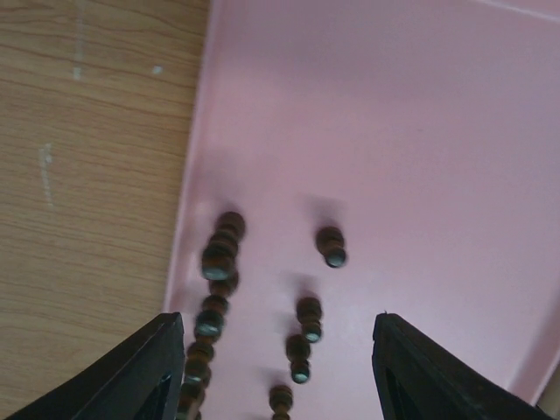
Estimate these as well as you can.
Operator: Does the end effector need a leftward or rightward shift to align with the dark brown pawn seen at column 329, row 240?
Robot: Right.
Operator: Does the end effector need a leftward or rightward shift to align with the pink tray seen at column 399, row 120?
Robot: Right.
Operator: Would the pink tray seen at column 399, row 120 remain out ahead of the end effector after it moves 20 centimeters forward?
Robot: No.
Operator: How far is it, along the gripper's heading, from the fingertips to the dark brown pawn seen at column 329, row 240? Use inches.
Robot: 3.2 inches.
